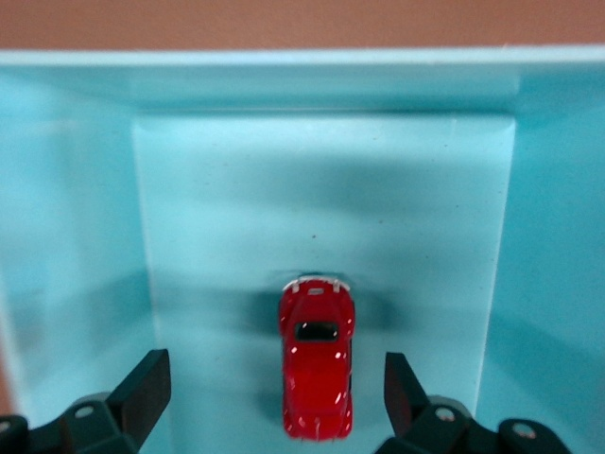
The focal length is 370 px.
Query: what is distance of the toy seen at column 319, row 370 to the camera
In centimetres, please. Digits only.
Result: 20.1
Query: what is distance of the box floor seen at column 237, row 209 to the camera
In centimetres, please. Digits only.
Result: 22.1
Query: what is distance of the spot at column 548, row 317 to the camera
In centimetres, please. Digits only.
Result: 18.1
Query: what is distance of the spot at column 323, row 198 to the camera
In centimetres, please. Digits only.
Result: 21.7
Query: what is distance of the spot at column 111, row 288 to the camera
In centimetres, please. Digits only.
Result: 20.5
